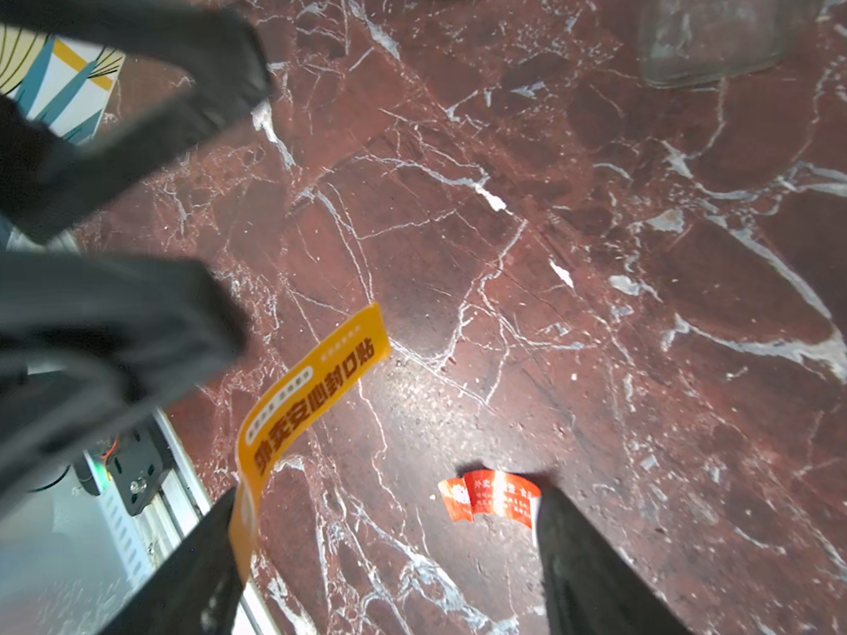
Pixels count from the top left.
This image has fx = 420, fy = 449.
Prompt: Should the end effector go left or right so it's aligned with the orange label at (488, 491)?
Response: Right, I think.

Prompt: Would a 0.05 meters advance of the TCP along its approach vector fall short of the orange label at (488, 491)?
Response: yes

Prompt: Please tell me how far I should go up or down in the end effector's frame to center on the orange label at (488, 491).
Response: Move the gripper 0.110 meters down.

